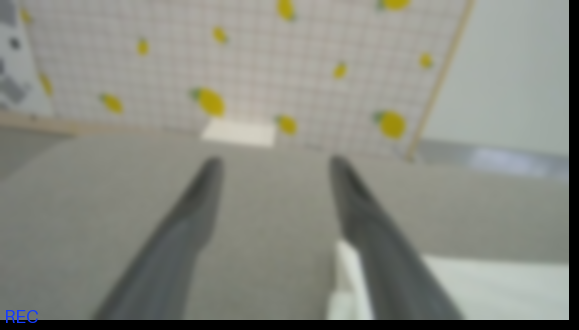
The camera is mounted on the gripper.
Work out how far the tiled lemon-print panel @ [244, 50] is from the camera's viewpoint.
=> 0.783 m
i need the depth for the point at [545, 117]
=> 1.044 m
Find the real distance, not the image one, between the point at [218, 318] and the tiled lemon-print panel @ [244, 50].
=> 0.736 m
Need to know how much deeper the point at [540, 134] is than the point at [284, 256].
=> 0.846 m
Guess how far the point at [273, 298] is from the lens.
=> 0.208 m
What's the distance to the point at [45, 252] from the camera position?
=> 0.213 m
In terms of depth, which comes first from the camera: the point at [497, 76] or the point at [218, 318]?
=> the point at [218, 318]
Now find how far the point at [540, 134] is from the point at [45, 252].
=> 1.482 m
